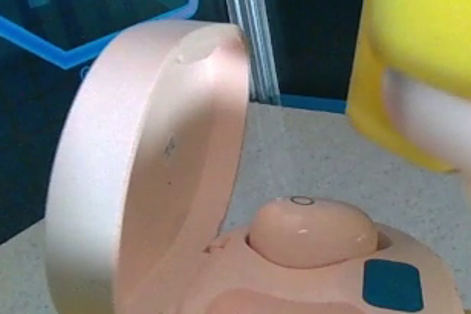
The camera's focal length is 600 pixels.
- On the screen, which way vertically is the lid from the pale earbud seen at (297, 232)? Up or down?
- Up.
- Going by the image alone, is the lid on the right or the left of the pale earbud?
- Left.
